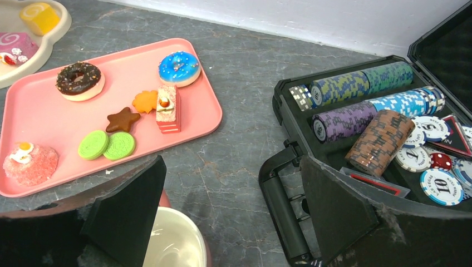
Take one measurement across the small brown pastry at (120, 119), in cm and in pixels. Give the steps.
Actual size ≈ 4.4 cm
Edges: (109, 120), (139, 119)
Size in pixels = √((139 − 109)² + (120 − 119)²) = 30 px
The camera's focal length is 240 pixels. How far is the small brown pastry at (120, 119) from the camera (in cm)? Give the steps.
Depth = focal length × actual size ÷ size in pixels = 240 × 4.4 ÷ 30 = 35.2 cm
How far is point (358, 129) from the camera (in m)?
0.283
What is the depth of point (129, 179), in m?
0.102
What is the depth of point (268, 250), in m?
0.270
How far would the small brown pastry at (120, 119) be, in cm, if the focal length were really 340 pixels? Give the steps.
Depth = focal length × actual size ÷ size in pixels = 340 × 4.4 ÷ 30 = 49.9 cm
